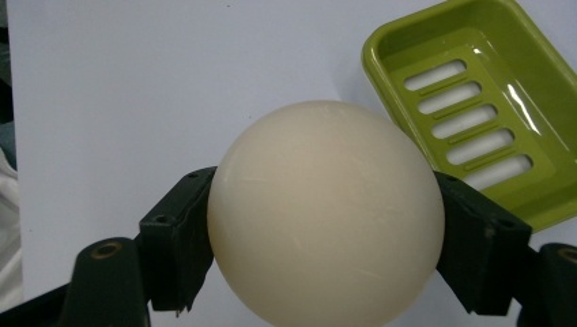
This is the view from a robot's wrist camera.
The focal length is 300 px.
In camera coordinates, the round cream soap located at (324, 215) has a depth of 2.8 inches.
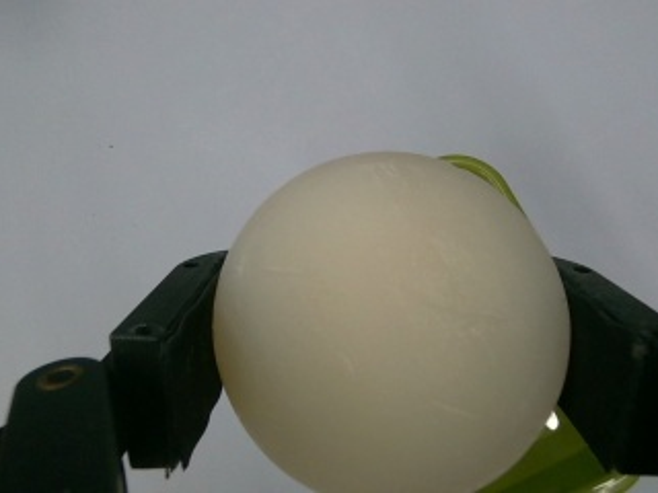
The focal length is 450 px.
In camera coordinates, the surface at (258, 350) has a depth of 2.9 inches.
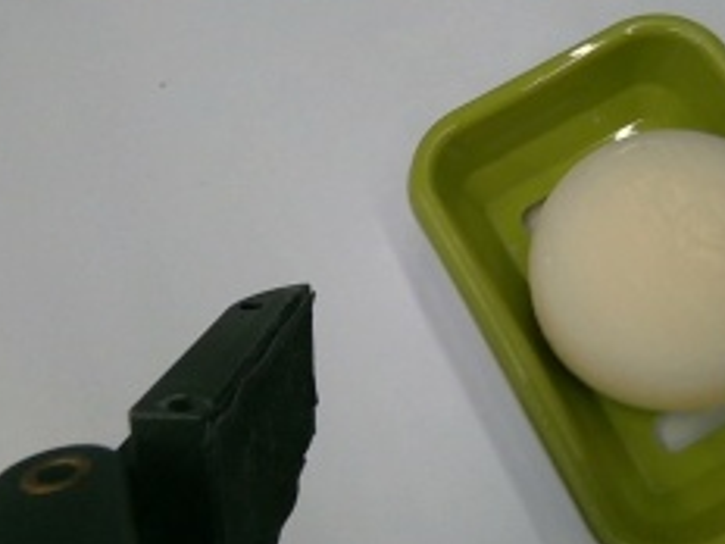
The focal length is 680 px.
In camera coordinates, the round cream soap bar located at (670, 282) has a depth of 5.7 inches.
